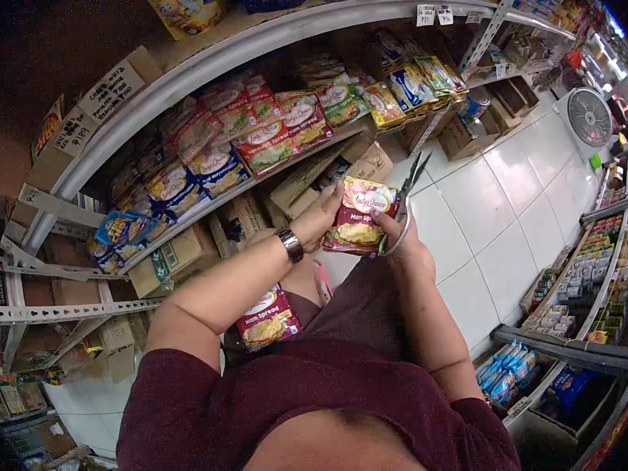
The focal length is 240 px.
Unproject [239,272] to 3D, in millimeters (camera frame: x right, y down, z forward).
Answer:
(-103, 51, 321)

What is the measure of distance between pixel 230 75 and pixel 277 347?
20.87 inches

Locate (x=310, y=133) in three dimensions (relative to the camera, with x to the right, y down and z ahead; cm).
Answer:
(-0.6, -21.7, 48.0)

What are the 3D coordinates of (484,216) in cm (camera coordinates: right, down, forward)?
(84.1, -8.9, 96.8)

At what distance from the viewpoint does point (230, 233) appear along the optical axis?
750 millimetres

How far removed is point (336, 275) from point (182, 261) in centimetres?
55.7

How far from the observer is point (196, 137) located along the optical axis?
1.271 feet

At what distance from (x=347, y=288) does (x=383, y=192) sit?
0.727ft

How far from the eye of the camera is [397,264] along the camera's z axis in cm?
38.1

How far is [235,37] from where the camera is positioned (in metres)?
0.192

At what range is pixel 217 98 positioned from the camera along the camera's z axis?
0.388 metres

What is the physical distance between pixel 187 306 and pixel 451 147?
3.783ft

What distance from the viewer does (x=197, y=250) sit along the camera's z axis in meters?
0.585

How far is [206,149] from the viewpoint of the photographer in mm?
433

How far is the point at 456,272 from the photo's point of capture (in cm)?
94.3

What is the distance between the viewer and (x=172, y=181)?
43.3cm

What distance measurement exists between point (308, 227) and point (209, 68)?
25.8 cm
